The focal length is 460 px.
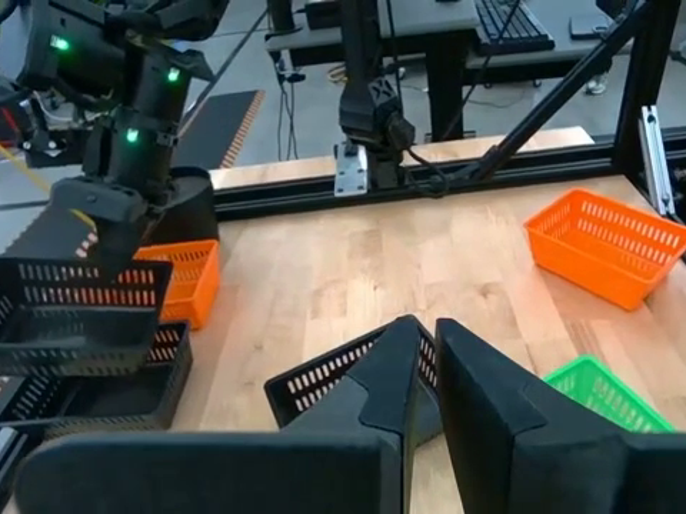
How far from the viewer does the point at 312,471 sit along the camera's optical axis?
36mm

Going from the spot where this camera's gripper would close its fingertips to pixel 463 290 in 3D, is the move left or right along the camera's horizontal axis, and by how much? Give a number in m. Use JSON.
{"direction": "right", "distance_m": 0.125}

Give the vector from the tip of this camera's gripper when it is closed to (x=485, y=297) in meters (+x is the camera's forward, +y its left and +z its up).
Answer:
(0.422, -0.147, -0.028)

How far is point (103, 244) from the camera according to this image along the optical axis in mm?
429

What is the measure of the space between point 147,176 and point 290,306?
229mm

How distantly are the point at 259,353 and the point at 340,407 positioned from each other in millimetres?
476

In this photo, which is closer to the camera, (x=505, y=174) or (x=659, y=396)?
(x=659, y=396)

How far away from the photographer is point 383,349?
87mm

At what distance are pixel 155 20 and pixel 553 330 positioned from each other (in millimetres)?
467

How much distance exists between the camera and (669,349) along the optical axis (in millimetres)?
431

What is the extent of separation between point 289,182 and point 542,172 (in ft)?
1.336

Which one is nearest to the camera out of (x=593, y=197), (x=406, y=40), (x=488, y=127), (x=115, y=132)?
(x=115, y=132)

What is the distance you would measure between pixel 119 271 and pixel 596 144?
71.0 cm

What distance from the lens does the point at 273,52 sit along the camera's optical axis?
1.063 metres

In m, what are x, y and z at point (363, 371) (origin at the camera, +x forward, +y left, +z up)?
(0.076, -0.004, -0.019)

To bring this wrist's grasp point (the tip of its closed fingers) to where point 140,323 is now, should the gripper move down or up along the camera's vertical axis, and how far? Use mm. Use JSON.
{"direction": "down", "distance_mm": 44}

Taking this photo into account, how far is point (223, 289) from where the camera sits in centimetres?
62.3

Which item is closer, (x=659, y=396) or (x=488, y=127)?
(x=659, y=396)

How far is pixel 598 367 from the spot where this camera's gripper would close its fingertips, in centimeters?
33.0

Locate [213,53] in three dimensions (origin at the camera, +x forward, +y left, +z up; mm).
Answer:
(4708, 1269, 2016)

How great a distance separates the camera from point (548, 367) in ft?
1.448

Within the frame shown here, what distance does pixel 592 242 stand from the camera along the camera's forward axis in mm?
560

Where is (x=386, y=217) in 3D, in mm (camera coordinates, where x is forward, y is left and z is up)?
(691, -66, 59)

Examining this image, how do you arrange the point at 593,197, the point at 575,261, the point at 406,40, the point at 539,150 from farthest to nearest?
the point at 406,40 > the point at 539,150 > the point at 593,197 > the point at 575,261

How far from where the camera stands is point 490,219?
64.5cm

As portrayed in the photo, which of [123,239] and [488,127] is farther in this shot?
[488,127]

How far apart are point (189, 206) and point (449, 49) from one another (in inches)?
26.70
